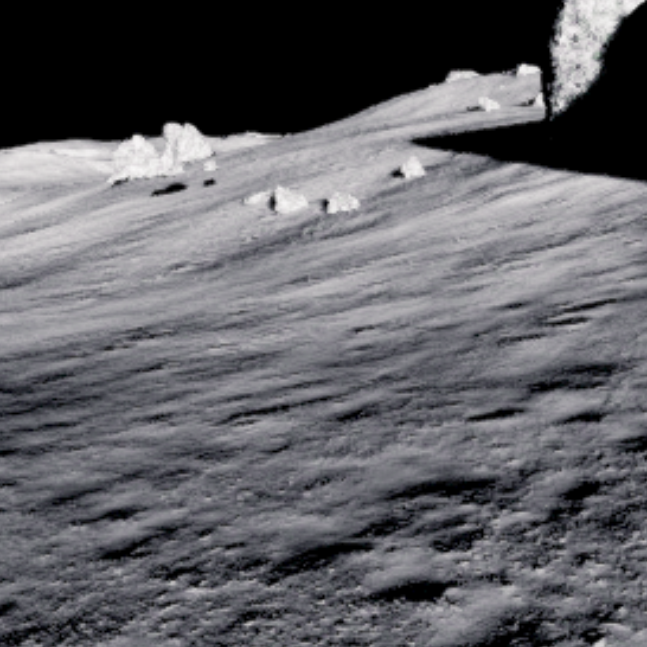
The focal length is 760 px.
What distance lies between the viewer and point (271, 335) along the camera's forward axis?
17.7m

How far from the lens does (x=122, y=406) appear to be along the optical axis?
1404 cm

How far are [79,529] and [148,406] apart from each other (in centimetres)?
487

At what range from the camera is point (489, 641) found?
5.85 m

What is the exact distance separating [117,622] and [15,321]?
77.1ft

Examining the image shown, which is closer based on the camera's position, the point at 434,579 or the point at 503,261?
the point at 434,579

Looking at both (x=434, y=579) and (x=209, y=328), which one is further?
(x=209, y=328)

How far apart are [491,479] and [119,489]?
4756mm

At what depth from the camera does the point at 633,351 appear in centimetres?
1192

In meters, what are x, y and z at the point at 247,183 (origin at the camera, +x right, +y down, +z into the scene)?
(-5.49, -10.28, 54.28)

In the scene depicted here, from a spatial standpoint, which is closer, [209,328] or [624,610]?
[624,610]

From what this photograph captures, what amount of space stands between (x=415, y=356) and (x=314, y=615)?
25.5 ft

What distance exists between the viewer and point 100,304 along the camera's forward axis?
92.7 ft

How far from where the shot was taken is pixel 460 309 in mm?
16525

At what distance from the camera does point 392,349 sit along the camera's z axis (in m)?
14.6

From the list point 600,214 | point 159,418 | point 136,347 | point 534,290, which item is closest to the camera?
point 159,418

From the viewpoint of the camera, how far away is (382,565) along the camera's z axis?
7101mm

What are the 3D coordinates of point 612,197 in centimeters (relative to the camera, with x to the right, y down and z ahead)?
(932, -412, 2422)

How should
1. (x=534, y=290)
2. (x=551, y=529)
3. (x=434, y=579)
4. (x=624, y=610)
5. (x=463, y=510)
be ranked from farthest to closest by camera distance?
1. (x=534, y=290)
2. (x=463, y=510)
3. (x=551, y=529)
4. (x=434, y=579)
5. (x=624, y=610)

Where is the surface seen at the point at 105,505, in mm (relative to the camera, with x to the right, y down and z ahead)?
(-2681, 2207, 9531)

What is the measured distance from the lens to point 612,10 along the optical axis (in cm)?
2832

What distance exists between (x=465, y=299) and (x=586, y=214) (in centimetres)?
808

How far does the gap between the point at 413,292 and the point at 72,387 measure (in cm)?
838
